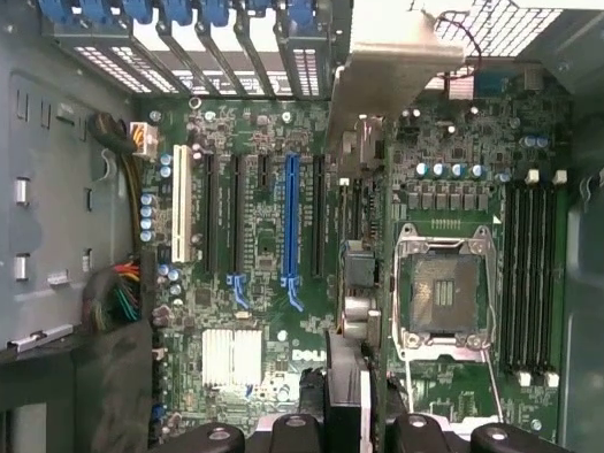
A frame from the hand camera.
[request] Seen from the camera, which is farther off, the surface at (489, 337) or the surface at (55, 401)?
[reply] the surface at (489, 337)
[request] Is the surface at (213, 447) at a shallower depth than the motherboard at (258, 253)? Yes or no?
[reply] yes
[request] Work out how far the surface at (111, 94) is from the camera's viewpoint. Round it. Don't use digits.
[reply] thirty-two centimetres
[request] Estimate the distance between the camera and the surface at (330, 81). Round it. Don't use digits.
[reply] thirty-one centimetres
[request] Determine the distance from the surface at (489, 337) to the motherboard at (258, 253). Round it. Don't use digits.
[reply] nineteen centimetres
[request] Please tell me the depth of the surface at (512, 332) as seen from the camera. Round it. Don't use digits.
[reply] thirty-three centimetres
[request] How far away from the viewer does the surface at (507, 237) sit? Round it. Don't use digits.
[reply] thirty-three centimetres
